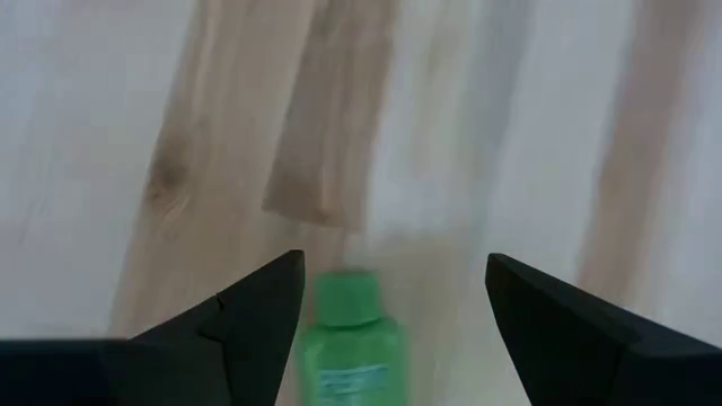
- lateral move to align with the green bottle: Left by 0.5 inches
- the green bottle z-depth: 4.6 inches
